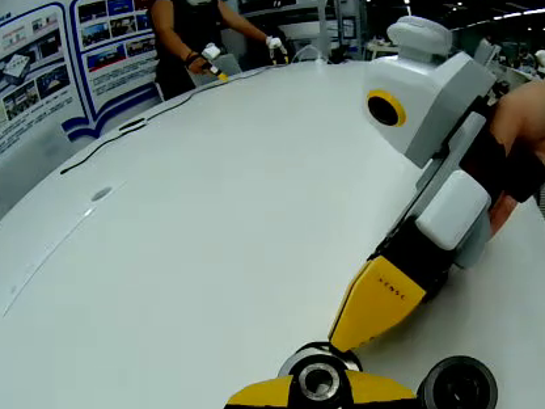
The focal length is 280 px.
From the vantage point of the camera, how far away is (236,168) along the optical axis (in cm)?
35.7

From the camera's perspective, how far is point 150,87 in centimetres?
225.7

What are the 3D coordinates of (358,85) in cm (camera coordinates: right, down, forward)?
(23.3, -35.2, 72.8)

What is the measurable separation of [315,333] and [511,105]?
0.177m

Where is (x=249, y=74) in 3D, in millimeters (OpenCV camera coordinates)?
(-139, -689, 1349)

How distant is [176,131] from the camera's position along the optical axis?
1.955 ft

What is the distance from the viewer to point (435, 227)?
0.314 feet

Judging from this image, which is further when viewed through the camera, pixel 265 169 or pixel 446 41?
pixel 265 169

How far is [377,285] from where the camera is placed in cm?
10.7

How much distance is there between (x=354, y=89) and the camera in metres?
0.684

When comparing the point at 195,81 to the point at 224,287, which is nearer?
the point at 224,287

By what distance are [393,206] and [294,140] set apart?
209 millimetres

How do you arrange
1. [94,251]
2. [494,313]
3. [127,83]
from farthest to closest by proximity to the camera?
1. [127,83]
2. [94,251]
3. [494,313]

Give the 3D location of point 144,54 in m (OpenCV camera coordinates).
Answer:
(-1.197, -1.398, 2.080)

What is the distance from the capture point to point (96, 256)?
0.262 m

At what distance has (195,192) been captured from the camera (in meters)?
0.325

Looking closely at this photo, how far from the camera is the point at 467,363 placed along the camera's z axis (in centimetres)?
9.4

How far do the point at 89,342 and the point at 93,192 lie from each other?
335 mm

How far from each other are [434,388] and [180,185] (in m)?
0.344

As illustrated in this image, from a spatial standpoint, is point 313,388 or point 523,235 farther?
point 523,235

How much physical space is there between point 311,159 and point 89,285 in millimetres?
291

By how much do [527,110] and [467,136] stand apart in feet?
0.190

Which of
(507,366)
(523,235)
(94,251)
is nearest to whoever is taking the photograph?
(507,366)
